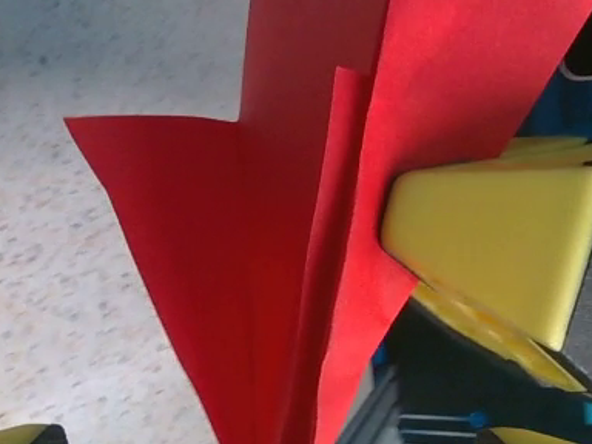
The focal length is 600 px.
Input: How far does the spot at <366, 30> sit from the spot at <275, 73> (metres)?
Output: Just about 0.026 m.
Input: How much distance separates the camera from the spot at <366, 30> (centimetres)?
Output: Maybe 11.4 cm.
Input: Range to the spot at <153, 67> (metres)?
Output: I'd estimate 0.310 m.
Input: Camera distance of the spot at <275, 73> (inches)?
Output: Around 5.3 in.
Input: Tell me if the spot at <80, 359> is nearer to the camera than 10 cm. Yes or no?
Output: no
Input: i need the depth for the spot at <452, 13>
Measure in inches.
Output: The depth is 4.6 in.
